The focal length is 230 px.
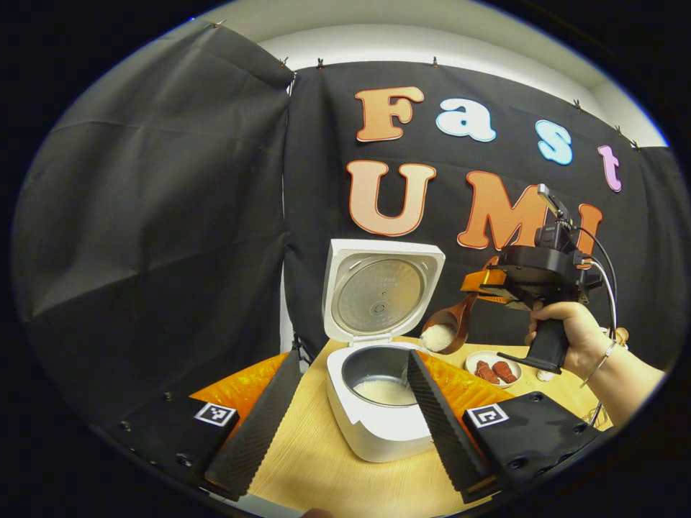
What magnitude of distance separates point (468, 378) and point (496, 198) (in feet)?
2.59

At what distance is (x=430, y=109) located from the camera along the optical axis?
66.4 cm

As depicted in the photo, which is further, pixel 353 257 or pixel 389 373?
pixel 389 373

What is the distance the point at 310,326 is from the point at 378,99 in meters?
1.20

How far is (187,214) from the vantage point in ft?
1.64

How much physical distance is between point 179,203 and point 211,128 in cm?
28.4

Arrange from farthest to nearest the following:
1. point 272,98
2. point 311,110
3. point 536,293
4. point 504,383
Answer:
point 311,110 → point 272,98 → point 504,383 → point 536,293

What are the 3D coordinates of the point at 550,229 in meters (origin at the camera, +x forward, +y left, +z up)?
(0.195, -0.248, 0.042)

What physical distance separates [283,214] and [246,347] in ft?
2.10

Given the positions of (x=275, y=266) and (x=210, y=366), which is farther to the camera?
(x=275, y=266)

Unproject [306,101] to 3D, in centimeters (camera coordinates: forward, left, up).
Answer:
(80.6, 18.8, 81.9)

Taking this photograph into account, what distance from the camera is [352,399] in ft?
1.05

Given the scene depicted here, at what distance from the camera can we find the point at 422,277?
0.43 metres

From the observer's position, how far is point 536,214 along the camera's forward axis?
0.61 m

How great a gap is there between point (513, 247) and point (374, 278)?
25.9cm

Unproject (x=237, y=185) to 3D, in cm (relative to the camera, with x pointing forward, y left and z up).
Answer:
(66.8, 36.0, 27.4)

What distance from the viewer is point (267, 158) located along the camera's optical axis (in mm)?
781

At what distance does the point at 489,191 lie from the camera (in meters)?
0.66

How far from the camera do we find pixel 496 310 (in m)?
0.73

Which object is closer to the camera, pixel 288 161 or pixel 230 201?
pixel 230 201

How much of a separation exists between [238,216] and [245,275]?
23.7 centimetres

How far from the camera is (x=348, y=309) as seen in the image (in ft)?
1.43

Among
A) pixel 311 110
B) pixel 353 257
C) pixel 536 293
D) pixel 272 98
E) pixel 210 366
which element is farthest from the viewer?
pixel 311 110
